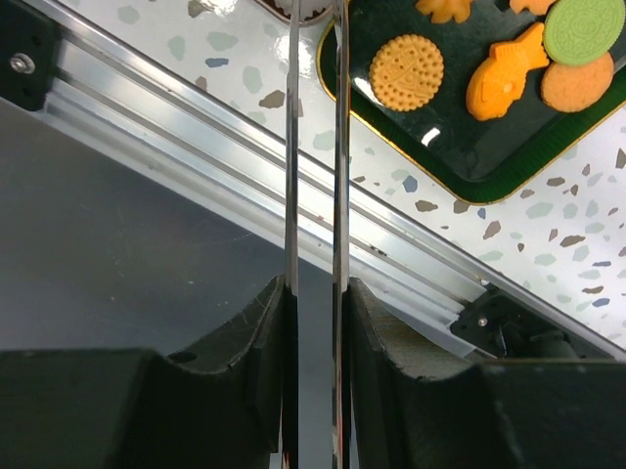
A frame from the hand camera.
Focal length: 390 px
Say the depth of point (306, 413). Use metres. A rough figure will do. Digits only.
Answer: 0.52
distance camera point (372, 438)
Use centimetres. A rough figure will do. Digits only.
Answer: 8
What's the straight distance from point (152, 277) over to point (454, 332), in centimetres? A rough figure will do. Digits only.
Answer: 32
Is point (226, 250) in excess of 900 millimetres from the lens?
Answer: No
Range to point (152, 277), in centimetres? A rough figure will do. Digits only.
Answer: 38
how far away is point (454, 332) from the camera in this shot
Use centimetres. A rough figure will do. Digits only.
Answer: 40
